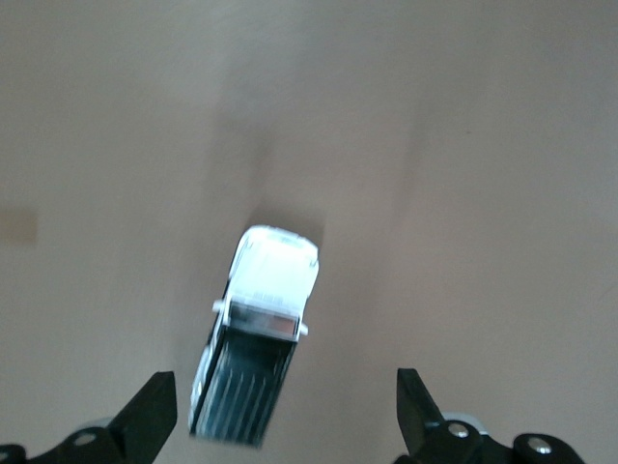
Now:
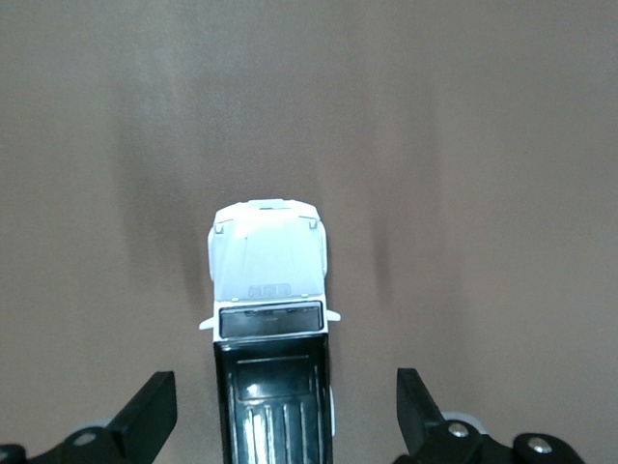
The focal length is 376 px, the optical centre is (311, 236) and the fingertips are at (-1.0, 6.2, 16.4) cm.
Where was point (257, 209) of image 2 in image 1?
[279, 237]
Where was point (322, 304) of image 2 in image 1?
[299, 320]
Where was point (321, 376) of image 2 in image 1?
[282, 367]
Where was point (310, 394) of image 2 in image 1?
[272, 376]
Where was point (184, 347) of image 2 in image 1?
[197, 316]
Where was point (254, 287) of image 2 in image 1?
[258, 293]
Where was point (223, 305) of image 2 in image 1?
[233, 299]
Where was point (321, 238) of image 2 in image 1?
[315, 274]
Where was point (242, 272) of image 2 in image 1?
[254, 279]
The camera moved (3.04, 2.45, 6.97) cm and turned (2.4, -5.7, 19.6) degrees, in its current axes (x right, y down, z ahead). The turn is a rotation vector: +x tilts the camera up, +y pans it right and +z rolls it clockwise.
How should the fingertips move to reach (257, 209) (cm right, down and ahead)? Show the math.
Same point in image 1: (279, 237)
Lens distortion: small
Without the rotation = (279, 237) rotated by (-2.4, 5.7, -19.6) degrees = (321, 257)
Parallax in x = 321 - 257 = 64 px
Pixels from centre = 321 - 311 = 10 px
Depth = (focal length × move right - pixels from centre × move ahead) / parallax = (376 × 3.04 - 10 × 6.97) / 64 = (1143.04 - 69.7) / 64 = 1073.34 / 64 = 16.8 cm
Right of the camera = (x - centre x) × depth / focal length = (257 - 311) × 16.8 / 376 = -2.4 cm
Down from the camera = (y - centre y) × depth / focal length = (209 - 236) × 16.8 / 376 = -1.2 cm
From the fingertips = (right, down, depth) - fingertips = (-2.4, -1.2, 16.8) - (-1.0, 6.2, 16.4) = (-1.4, -7.4, 0.4) cm
Between the fingers? no
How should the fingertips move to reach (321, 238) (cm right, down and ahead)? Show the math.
Same point in image 1: (315, 274)
Lens distortion: small
Without the rotation = (315, 274) rotated by (-2.4, 5.7, -19.6) degrees = (367, 280)
Parallax in x = 367 - 321 = 46 px
Pixels from centre = 367 - 311 = 56 px
Depth = (focal length × move right - pixels from centre × move ahead) / parallax = (376 × 3.04 - 56 × 6.97) / 46 = (1143.04 - 390.32) / 46 = 752.72 / 46 = 16.4 cm
Right of the camera = (x - centre x) × depth / focal length = (321 - 311) × 16.4 / 376 = 0.4 cm
Down from the camera = (y - centre y) × depth / focal length = (238 - 236) × 16.4 / 376 = 0.1 cm
From the fingertips = (right, down, depth) - fingertips = (0.4, 0.1, 16.4) - (-1.0, 6.2, 16.4) = (1.4, -6.1, 0.0) cm
Between the fingers? no
